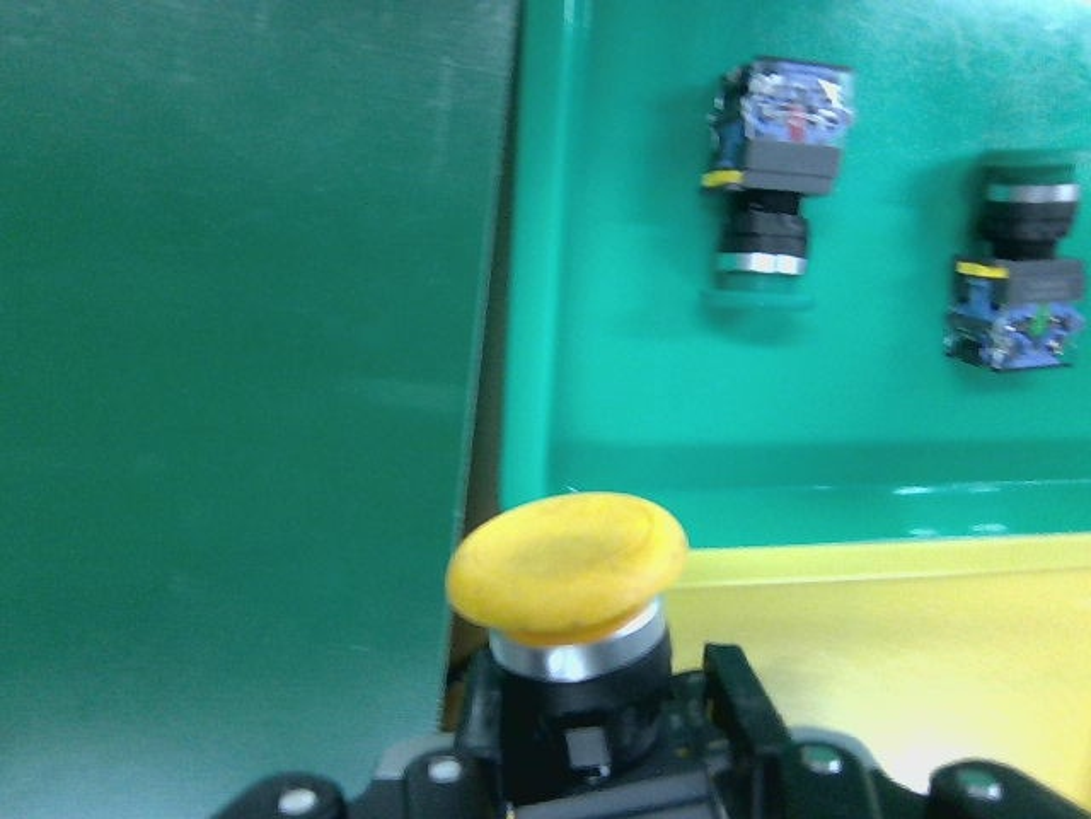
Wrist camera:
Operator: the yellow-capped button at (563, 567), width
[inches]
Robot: 2 in.
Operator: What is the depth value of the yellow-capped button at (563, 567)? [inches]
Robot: 6 in.
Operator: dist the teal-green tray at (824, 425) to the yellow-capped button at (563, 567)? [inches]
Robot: 7 in.
